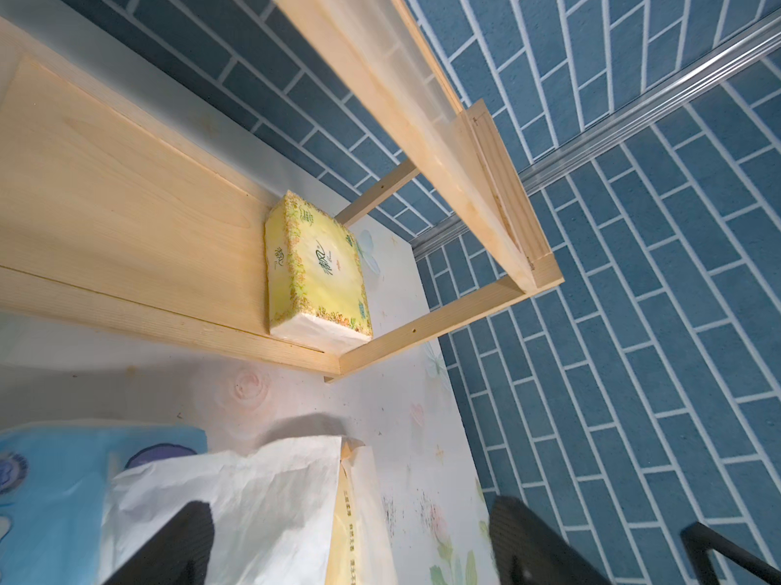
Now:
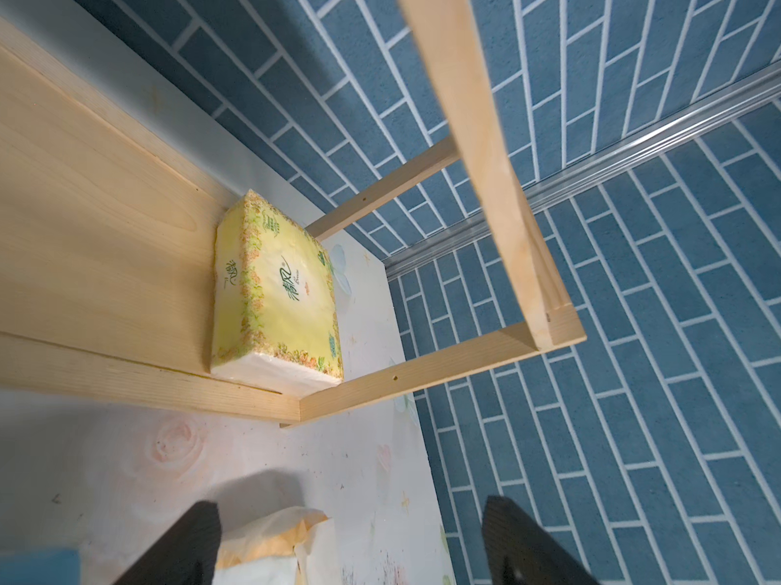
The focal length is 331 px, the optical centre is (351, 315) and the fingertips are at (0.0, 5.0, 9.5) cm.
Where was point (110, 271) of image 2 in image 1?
[197, 261]
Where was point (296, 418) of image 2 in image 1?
[337, 372]
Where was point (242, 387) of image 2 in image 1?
[293, 346]
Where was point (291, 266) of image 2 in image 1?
[324, 248]
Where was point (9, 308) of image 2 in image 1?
[143, 288]
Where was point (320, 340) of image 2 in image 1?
[351, 305]
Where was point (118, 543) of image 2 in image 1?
[218, 449]
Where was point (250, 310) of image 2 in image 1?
[295, 283]
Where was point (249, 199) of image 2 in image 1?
[288, 198]
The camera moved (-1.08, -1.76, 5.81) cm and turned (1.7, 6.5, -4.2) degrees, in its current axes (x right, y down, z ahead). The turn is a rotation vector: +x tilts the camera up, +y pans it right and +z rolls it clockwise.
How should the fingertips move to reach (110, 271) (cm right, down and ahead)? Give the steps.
Match in image 1: (197, 261)
Lens distortion: small
Without the rotation = (197, 261) rotated by (-1.7, -6.5, 4.2) degrees = (154, 255)
Disparity in x = 154 − 110 = 44 px
Pixels from centre = 154 − 351 = -197 px
Depth = (focal length × move right − pixels from centre × move ahead) / disparity = (331 × (-1.08) − (-197) × 5.81) / 44 = (-357.48 − (-1144.57)) / 44 = 787.09 / 44 = 17.9 cm
Right of the camera = (x − centre x) × depth / focal length = (110 − 351) × 17.9 / 331 = -13.0 cm
Down from the camera = (y − centre y) × depth / focal length = (271 − 315) × 17.9 / 331 = -2.4 cm
From the fingertips = (right, down, depth) − fingertips = (-13.0, -2.4, 17.9) − (0.0, 5.0, 9.5) = (-13.0, -7.4, 8.4) cm
Between the fingers? no
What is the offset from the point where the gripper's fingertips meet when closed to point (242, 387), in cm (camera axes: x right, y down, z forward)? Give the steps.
Match in image 1: (293, 346)
Lens distortion: small
Without the rotation = (293, 346) rotated by (-1.7, -6.5, 4.2) degrees = (251, 351)
Disparity in y = 351 − 387 = -36 px
Pixels from centre = 351 − 315 = 36 px
Depth = (focal length × move down − pixels from centre × move ahead) / disparity = (331 × (-1.76) − 36 × 5.81) / (-36) = (-582.56 − 209.16) / (-36) = -791.72 / (-36) = 22.0 cm
Right of the camera ≈ -7.2 cm
Down from the camera ≈ 4.4 cm
From the fingertips = (right, down, depth) − fingertips = (-7.2, 4.4, 22.0) − (0.0, 5.0, 9.5) = (-7.2, -0.6, 12.5) cm
Between the fingers? no
